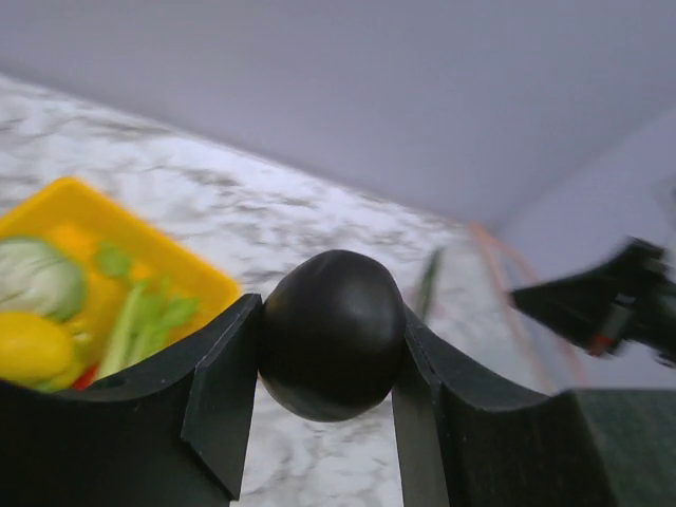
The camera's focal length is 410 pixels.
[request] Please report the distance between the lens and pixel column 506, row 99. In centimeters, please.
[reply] 74.6 centimeters
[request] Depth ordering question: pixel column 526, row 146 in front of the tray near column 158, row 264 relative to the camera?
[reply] no
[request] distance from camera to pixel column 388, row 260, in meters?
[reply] 0.795 meters
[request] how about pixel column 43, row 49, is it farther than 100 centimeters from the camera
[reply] no
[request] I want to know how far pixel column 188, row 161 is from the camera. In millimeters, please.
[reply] 663 millimeters
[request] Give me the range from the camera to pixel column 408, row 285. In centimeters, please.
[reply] 78.8 centimeters
